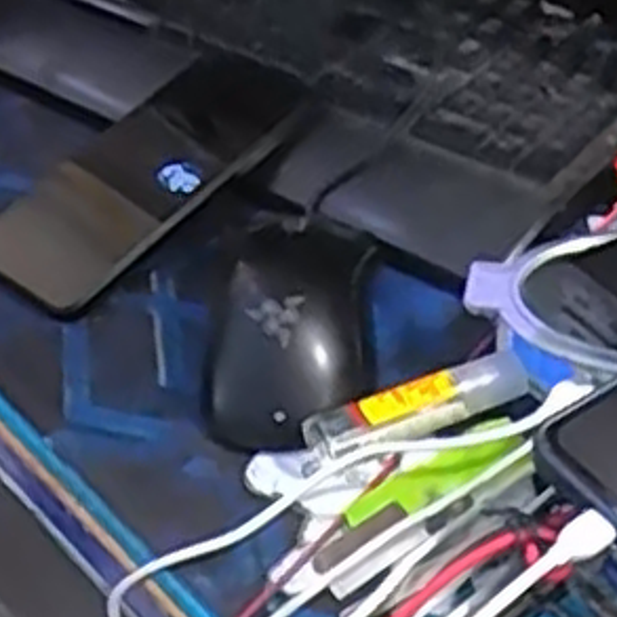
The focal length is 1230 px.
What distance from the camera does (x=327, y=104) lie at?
611mm

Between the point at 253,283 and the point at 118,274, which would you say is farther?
the point at 118,274

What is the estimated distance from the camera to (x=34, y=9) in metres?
0.749

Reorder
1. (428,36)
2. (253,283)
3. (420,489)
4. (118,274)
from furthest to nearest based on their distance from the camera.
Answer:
(428,36) > (118,274) > (253,283) > (420,489)

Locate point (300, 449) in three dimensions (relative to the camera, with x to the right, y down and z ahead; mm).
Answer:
(-3, 54, 468)

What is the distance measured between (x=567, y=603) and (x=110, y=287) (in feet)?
0.833

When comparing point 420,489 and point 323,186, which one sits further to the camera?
point 323,186

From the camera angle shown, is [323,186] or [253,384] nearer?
[253,384]

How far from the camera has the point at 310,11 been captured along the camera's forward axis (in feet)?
2.232

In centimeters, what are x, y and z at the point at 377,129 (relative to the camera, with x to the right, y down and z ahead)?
(3.3, -8.4, 59.2)

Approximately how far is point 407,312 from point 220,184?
0.118 m

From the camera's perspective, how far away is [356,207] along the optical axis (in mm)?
568

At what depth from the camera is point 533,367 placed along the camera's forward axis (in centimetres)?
47.2

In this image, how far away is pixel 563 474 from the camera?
0.383m

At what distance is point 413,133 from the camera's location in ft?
1.919

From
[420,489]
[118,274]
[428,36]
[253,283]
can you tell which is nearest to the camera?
[420,489]

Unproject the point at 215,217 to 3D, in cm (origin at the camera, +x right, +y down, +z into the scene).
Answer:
(-4.3, -4.2, 57.8)

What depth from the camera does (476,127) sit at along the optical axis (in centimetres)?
57.8

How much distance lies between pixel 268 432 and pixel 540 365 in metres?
0.108

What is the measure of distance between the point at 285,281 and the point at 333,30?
0.729ft

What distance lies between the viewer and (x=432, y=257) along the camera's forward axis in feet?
1.756

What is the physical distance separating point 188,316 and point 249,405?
0.083 meters

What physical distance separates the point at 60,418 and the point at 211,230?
0.126 meters
